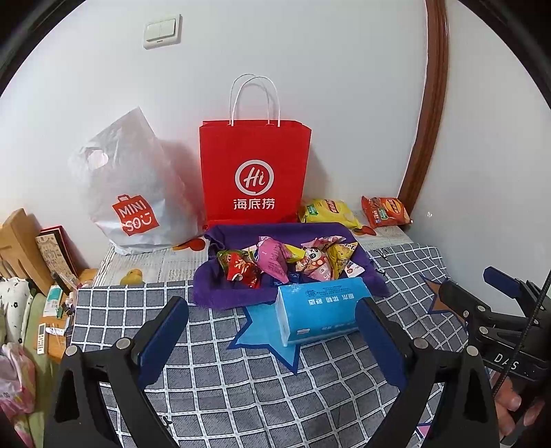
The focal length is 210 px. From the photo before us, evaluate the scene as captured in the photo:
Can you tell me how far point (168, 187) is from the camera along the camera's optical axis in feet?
1.264

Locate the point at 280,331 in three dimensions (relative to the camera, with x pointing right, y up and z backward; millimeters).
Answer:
(14, -150, -321)

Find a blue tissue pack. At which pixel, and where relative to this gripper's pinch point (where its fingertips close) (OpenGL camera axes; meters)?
(320, 314), offset (0.072, -0.075, -0.160)

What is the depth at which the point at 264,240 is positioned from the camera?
0.387 meters

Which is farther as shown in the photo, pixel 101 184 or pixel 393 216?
pixel 393 216

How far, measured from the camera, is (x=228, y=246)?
1.598 feet

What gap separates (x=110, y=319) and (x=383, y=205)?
2.631 ft

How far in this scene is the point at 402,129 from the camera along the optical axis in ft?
1.732

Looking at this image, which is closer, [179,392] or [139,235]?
[179,392]

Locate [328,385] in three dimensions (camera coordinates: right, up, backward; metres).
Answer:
(0.082, -0.213, -0.248)

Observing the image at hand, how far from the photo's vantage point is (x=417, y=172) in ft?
1.963

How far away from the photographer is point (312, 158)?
0.554 m

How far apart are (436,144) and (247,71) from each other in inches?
24.84

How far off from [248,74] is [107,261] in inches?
21.94

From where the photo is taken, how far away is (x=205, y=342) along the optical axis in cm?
29.4

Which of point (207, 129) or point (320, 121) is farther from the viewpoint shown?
point (320, 121)

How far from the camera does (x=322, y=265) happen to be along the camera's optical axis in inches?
15.65

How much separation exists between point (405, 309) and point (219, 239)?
436mm

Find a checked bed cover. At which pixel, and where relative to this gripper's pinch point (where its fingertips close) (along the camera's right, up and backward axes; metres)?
(241, 386), offset (-0.042, -0.171, -0.112)
